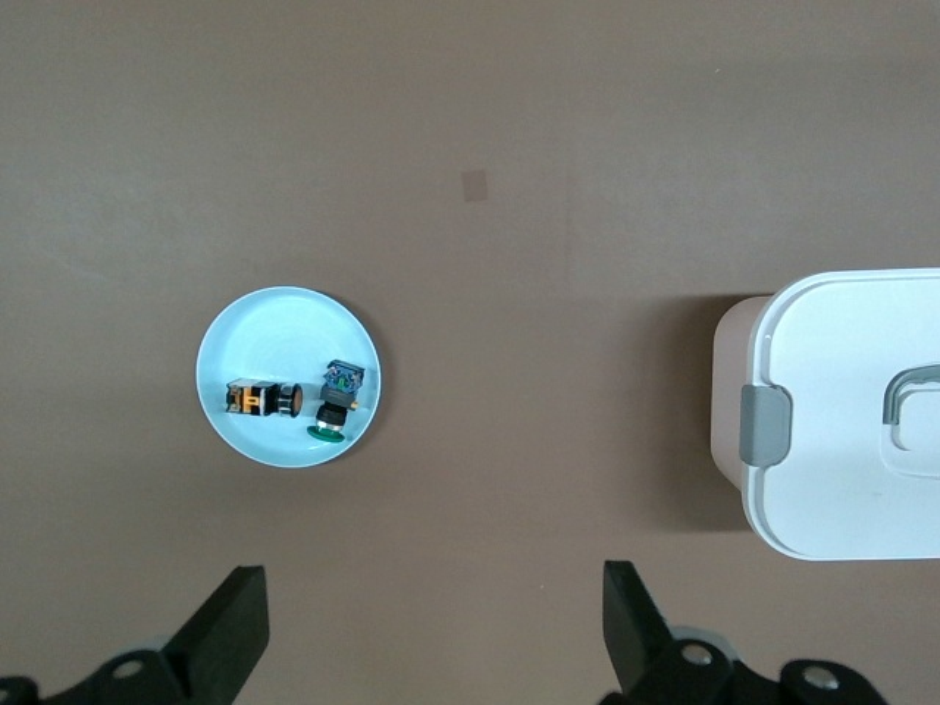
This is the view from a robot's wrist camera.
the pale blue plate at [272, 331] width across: 18.6 centimetres.
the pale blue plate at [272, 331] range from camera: 58.0 centimetres.
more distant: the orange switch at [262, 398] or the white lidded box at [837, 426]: The orange switch.
